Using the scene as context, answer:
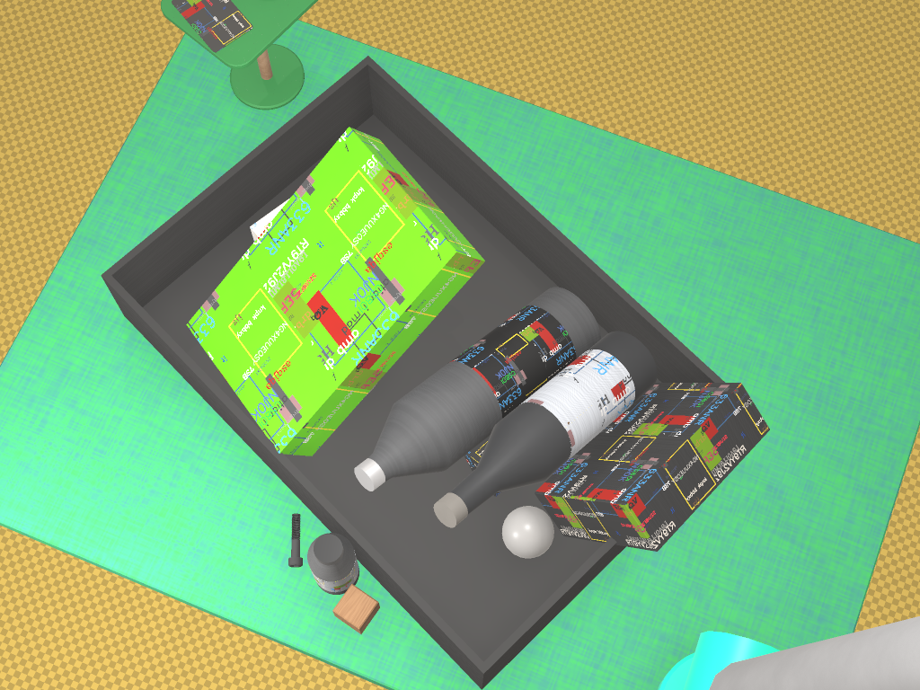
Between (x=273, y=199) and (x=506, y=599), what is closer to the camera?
(x=506, y=599)

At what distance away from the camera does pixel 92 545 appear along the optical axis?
1630mm

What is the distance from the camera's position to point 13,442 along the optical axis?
1.672 metres

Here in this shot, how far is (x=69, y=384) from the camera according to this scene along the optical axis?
5.565 feet

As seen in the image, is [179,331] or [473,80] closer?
[179,331]

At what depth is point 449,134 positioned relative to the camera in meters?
1.676

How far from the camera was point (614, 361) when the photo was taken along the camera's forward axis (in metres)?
1.553

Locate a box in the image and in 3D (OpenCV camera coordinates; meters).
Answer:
(332, 293), at (-0.132, -0.054, 1.529)

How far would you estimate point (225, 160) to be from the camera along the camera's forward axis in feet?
5.901

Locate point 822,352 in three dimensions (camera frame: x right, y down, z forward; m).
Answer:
(0.422, 0.009, 1.711)

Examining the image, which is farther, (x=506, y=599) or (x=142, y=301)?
(x=142, y=301)

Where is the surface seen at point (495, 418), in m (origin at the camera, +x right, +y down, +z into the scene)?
(0.037, 0.076, 1.536)

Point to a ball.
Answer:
(527, 532)

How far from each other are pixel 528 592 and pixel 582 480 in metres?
0.156

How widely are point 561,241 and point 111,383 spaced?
542 millimetres

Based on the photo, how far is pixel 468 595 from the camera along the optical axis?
1.608 m

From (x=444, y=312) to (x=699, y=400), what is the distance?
0.341 meters

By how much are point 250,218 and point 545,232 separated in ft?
1.213

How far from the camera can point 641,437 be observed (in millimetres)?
1545
